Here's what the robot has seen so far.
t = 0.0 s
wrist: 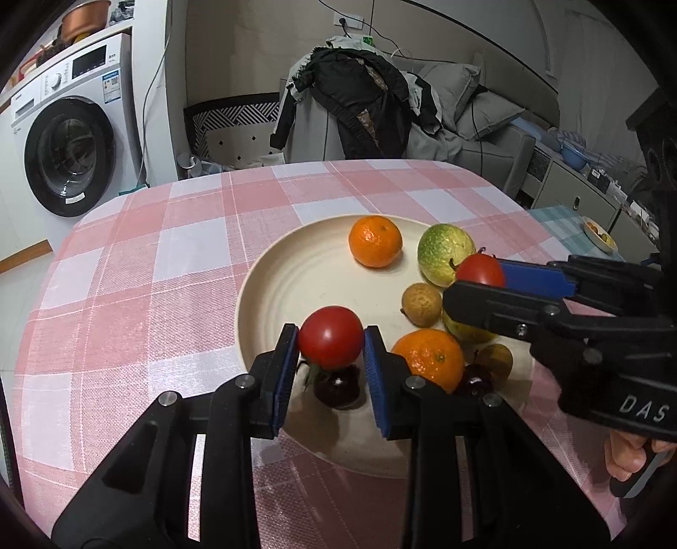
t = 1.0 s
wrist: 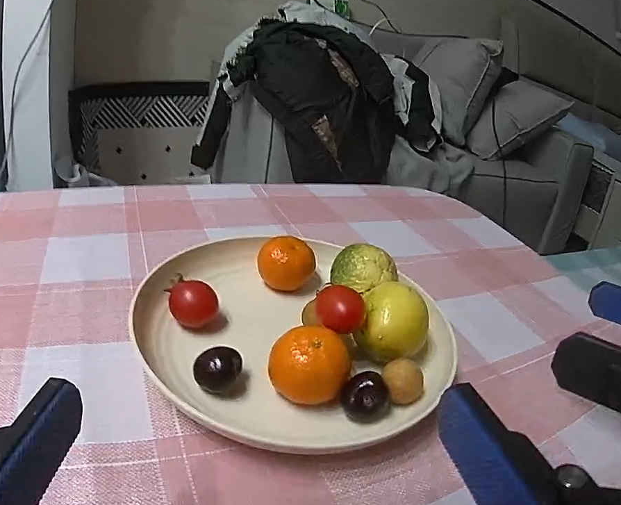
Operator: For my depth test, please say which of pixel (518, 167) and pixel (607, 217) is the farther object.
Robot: pixel (518, 167)
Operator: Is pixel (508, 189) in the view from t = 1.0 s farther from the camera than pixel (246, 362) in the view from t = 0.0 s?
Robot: yes
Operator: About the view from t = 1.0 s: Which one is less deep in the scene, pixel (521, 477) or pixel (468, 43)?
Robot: pixel (521, 477)
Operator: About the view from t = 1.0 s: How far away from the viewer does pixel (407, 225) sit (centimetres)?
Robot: 48.0 cm
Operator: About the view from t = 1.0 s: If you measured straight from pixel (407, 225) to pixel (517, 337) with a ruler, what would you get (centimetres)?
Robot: 20.2 cm
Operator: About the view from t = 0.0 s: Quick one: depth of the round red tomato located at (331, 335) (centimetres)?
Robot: 10.6 cm
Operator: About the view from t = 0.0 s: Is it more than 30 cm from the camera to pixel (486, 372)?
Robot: no
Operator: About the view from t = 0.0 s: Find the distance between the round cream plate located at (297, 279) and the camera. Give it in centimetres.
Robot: 18.8 cm
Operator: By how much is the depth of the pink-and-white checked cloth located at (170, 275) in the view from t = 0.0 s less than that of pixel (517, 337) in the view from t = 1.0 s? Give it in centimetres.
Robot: 12.6 cm
